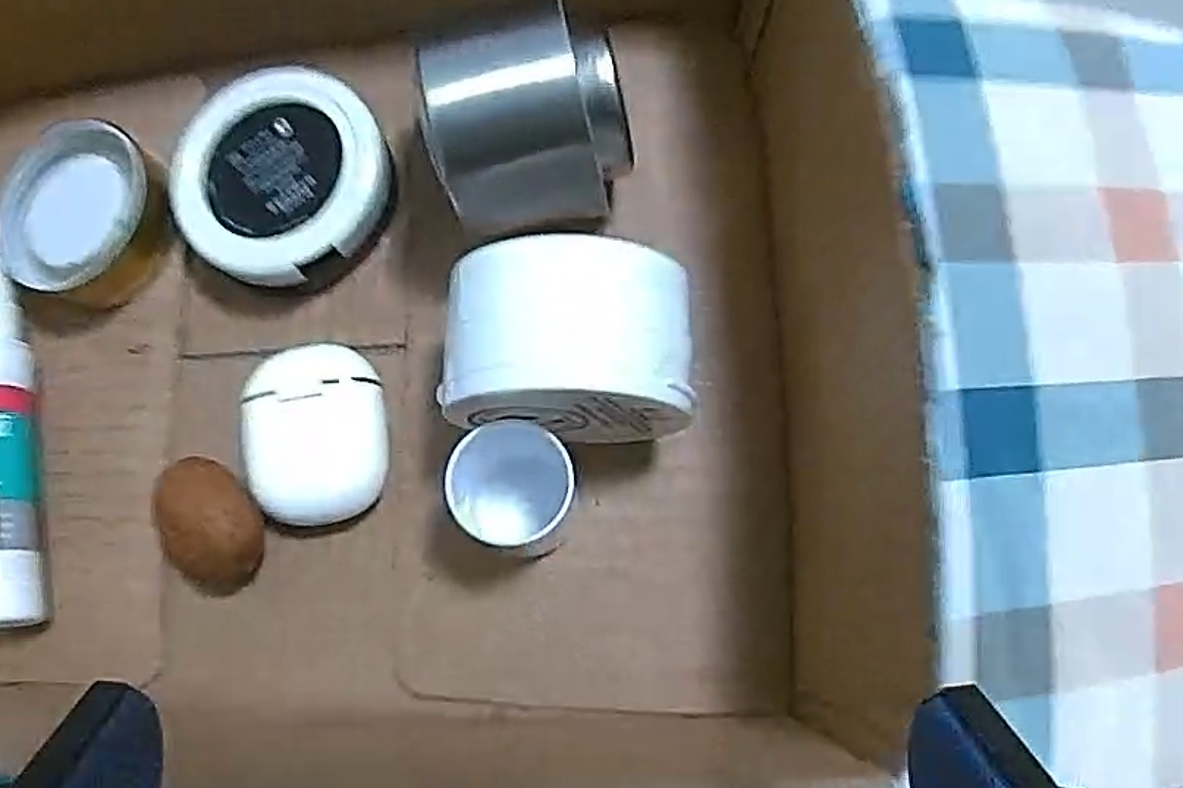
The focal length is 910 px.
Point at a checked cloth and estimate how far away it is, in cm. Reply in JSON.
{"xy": [1155, 345], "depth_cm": 26.7}
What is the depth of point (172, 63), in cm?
31.0
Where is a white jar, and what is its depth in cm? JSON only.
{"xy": [568, 316], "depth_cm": 21.7}
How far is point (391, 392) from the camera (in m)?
0.29
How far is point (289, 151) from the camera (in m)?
0.28
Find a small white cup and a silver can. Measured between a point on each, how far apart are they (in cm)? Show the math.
Small white cup: pixel (508, 489), depth ≈ 23.5 cm
Silver can: pixel (526, 110), depth ≈ 23.1 cm
Difference across the image ≈ 10.0 cm
Depth difference = 23.5 − 23.1 = 0.4 cm
Straight-line distance = √(difference across the image² + depth difference²) = √(10.0² + 0.4²) = 10.0 cm
